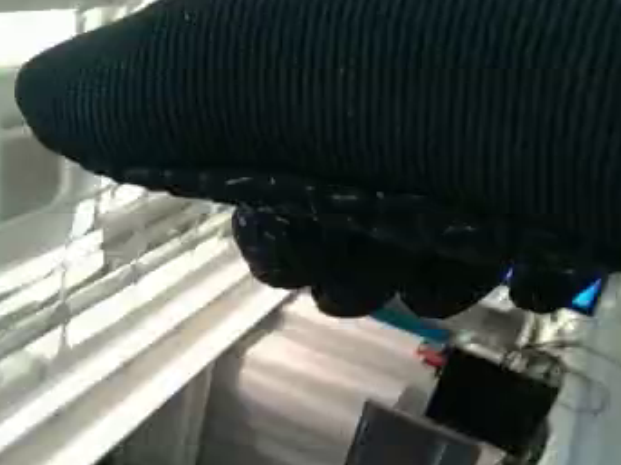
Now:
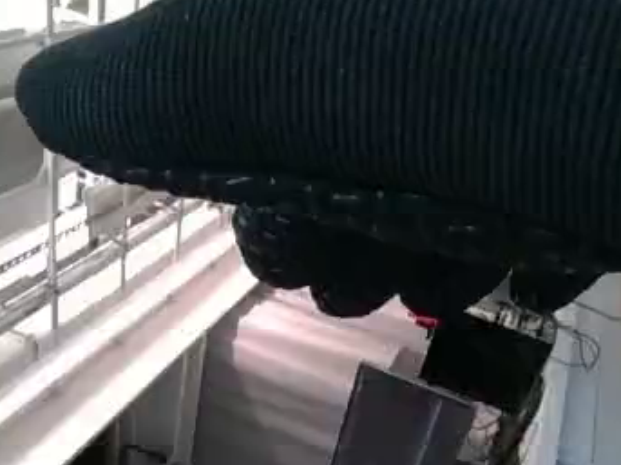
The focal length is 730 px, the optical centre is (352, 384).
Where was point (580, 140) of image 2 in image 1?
on the gripper
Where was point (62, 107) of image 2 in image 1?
on the gripper
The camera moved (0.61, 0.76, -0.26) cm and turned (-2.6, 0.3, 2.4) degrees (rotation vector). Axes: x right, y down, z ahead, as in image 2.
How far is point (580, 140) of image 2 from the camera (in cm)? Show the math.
Same point in image 1: it moves with the camera, so can't triangulate
Estimated depth ≈ 5.9 cm
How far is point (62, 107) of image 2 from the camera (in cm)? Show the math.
Same point in image 1: it moves with the camera, so can't triangulate
Estimated depth ≈ 7.6 cm
